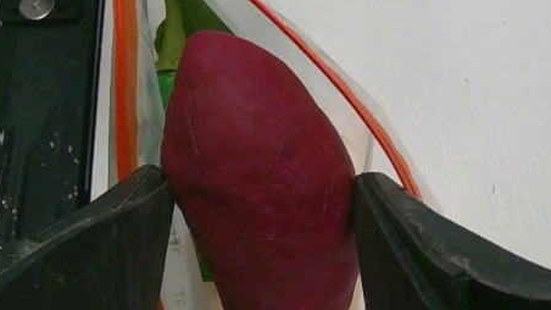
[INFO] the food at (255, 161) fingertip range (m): 0.025
